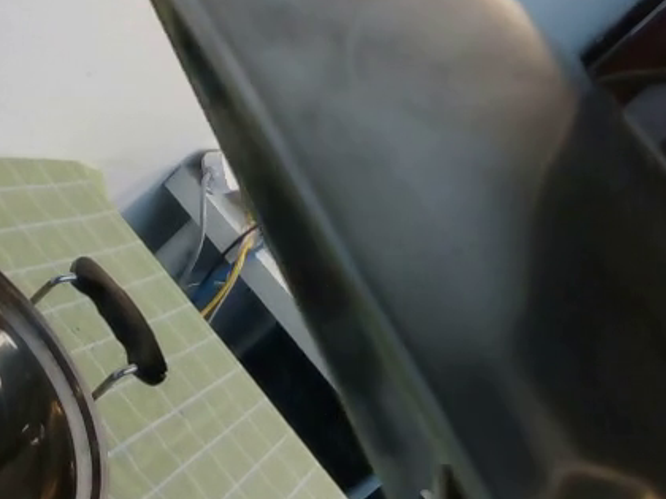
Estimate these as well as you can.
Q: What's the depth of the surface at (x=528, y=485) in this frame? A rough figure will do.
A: In camera coordinates, the surface at (x=528, y=485) has a depth of 0.10 m.
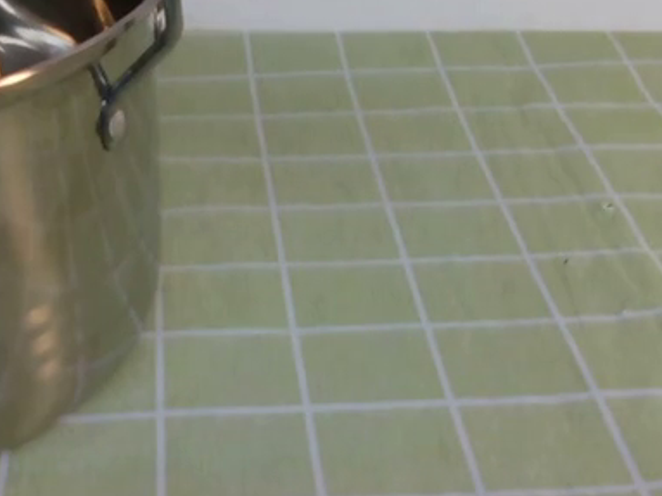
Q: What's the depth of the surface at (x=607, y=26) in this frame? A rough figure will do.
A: In camera coordinates, the surface at (x=607, y=26) has a depth of 0.63 m.
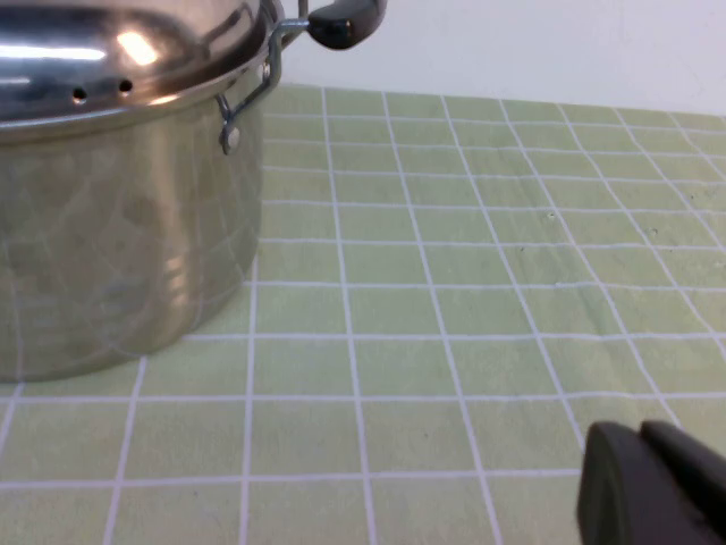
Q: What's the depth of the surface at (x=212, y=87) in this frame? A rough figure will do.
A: In camera coordinates, the surface at (x=212, y=87) has a depth of 0.26 m.
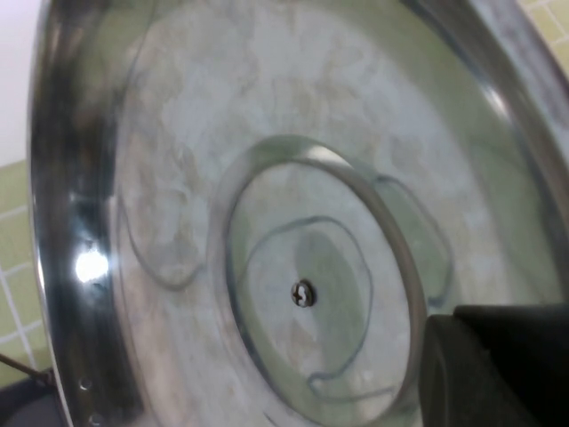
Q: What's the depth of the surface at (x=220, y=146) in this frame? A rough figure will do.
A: In camera coordinates, the surface at (x=220, y=146) has a depth of 0.19 m.
